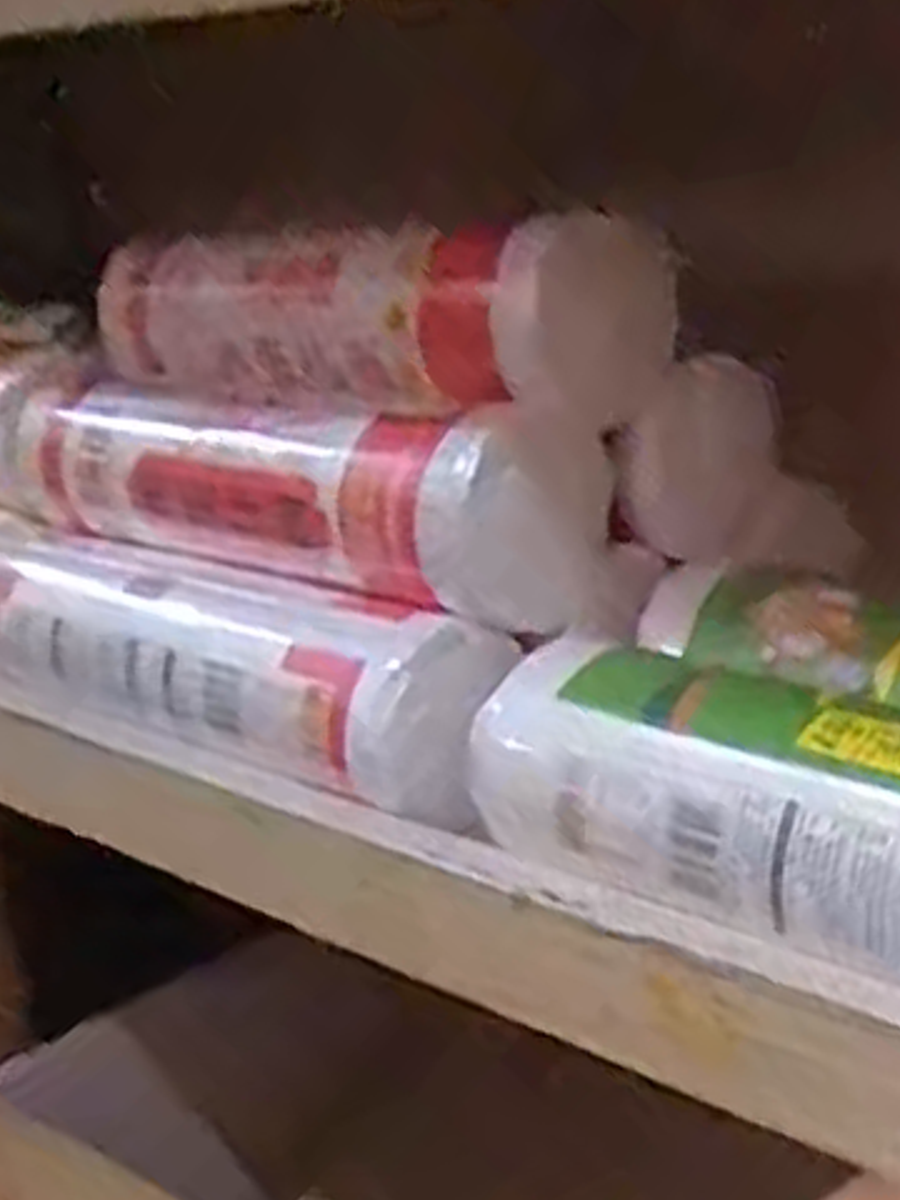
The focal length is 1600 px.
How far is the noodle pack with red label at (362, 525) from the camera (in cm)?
54.4
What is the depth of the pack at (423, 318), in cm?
54.1
